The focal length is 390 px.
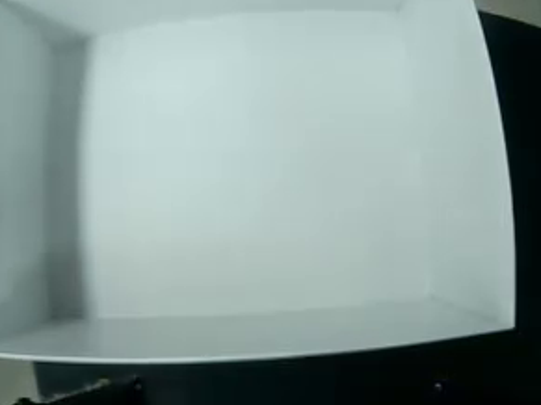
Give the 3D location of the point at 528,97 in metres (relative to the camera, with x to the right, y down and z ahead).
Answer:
(0.277, -0.123, 0.351)

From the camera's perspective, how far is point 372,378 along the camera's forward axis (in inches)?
12.82

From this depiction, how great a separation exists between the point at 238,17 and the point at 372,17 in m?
0.133

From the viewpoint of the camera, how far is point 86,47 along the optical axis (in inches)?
14.40

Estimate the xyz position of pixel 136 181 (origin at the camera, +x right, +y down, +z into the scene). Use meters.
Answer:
(-0.123, -0.022, 0.349)

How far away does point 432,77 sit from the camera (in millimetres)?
299

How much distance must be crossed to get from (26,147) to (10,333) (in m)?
0.172

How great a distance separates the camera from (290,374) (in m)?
0.328

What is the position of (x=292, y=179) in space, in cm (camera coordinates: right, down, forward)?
(1.9, -2.0, 34.5)

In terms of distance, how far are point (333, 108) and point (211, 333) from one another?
0.221 metres

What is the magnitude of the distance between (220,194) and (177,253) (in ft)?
0.213

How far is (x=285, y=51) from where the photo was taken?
0.356 meters

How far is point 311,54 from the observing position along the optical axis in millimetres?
355

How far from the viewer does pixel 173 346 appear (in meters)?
0.230

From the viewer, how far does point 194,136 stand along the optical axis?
351 mm

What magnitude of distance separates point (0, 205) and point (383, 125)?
0.349m

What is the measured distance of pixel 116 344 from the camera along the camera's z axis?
0.240 meters

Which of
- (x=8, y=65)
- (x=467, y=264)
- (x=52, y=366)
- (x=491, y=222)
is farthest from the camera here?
(x=52, y=366)

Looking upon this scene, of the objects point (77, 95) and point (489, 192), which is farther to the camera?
point (77, 95)

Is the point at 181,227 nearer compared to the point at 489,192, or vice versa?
the point at 489,192

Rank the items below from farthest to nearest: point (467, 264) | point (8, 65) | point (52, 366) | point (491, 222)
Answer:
1. point (52, 366)
2. point (8, 65)
3. point (467, 264)
4. point (491, 222)

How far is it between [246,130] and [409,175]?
153 mm

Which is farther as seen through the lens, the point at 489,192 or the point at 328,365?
the point at 328,365
